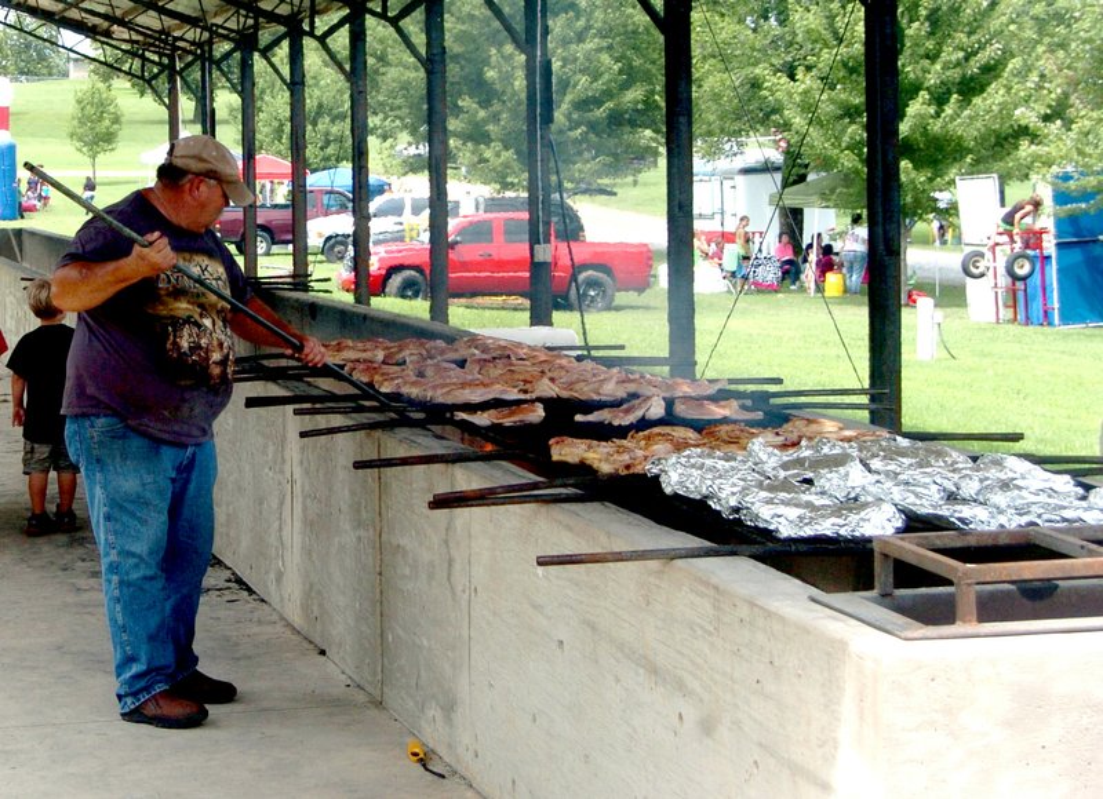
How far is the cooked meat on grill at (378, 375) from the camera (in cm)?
752.7
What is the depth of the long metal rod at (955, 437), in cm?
514.1
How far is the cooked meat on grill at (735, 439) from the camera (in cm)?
545.3
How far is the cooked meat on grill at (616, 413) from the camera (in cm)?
606.6
